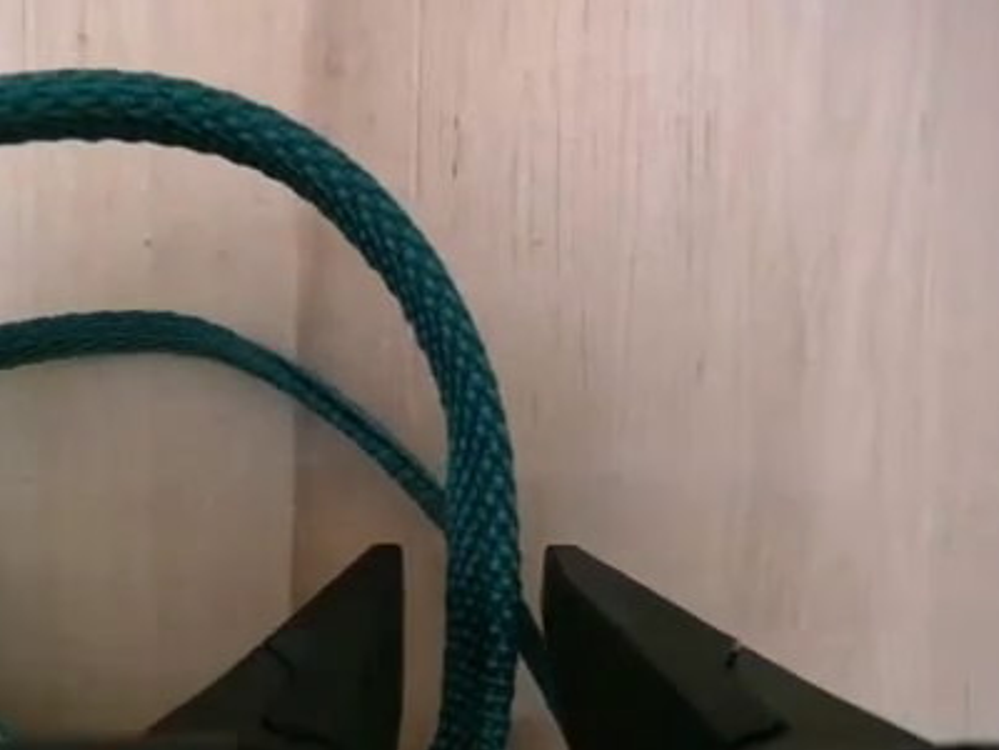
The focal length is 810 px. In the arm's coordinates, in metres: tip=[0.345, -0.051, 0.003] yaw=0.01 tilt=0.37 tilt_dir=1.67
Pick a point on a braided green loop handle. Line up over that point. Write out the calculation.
Braided green loop handle: at (61, 103)
Going straight down, the gripper lands at: (478, 588)
Gap right in the picture ~ -0.048 m
Gap up in the picture ~ 0.058 m
Picture right, in the arm's axes = (cos(yaw), sin(yaw)) = (cos(0.01), sin(0.01)) = (1.000, 0.010)
Picture up, in the arm's axes = (-sin(yaw), cos(yaw)) = (-0.010, 1.000)
Move = gap right * picture right + gap up * picture up = -0.048 * (1.000, 0.010) + 0.058 * (-0.010, 1.000) = (-0.049, 0.058) m
Goal = tip + move = (0.345, -0.051) + (-0.049, 0.058) = (0.296, 0.007) m
Length of the move = sqrt((-0.049)**2 + 0.058**2) = 0.076 m
Already lined up (within 0.02 m)? 0.076 >= 0.02, so no
